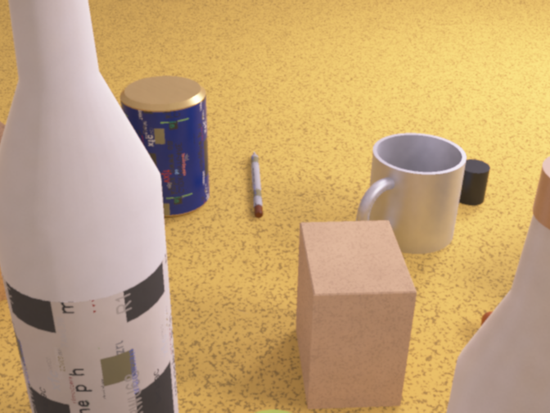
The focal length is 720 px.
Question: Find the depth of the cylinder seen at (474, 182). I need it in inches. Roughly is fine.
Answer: 26

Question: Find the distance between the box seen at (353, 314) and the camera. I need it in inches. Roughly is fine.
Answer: 16

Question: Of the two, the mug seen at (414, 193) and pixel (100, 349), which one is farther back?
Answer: mug seen at (414, 193)

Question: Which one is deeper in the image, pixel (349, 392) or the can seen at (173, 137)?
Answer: can seen at (173, 137)

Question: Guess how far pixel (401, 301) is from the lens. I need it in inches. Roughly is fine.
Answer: 16

